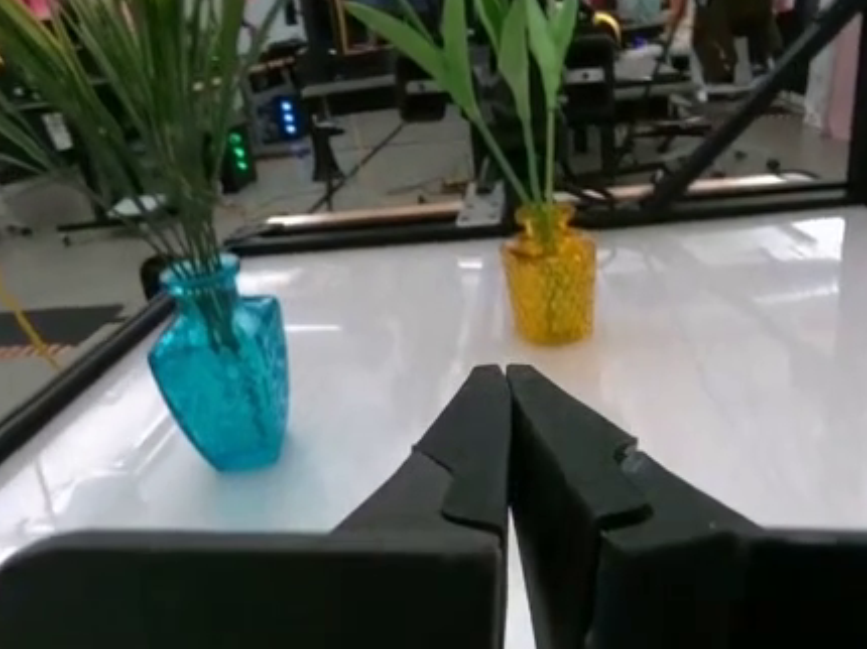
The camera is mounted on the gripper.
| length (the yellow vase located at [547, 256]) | 10.6cm. |
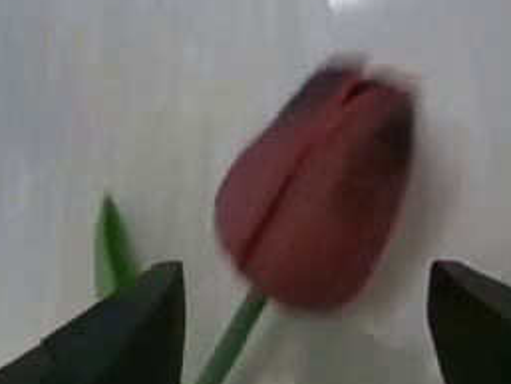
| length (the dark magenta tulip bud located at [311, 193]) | 4.5cm. |
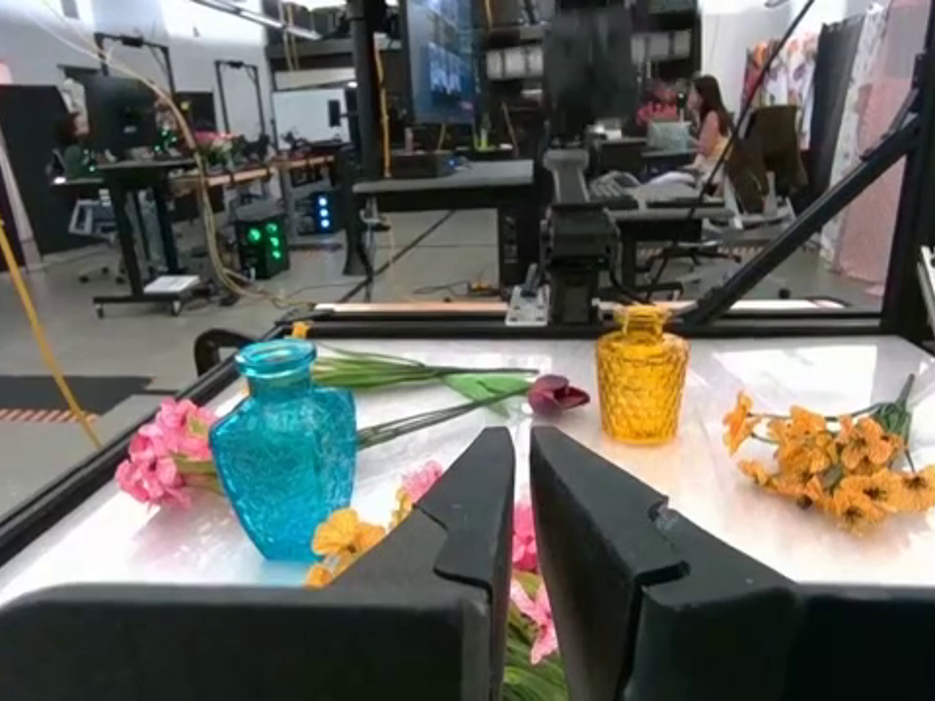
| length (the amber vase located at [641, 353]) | 10.8cm. |
